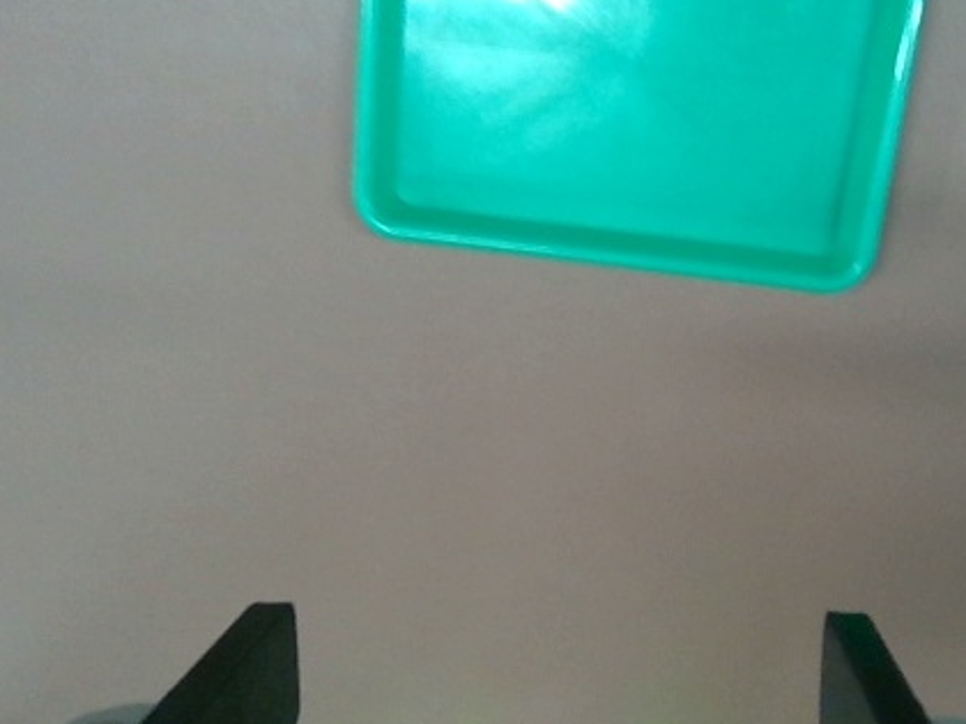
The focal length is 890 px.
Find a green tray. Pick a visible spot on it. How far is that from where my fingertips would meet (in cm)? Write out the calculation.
Where the fingertips would meet: pixel (560, 663), depth ≈ 16.4 cm
Green tray: pixel (638, 51), depth ≈ 56.5 cm
Forward = object depth − fingertip depth = 56.5 − 16.4 = 40.1 cm
Right of the fingertips ≈ 2.4 cm
Down from the fingertips ≈ -23.7 cm
Total distance = √(forward² + right² + down²) = √(40.1² + 2.4² + (-23.7)²) = 46.6 cm
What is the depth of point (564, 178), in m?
0.591
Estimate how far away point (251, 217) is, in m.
0.607
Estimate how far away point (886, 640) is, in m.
0.674
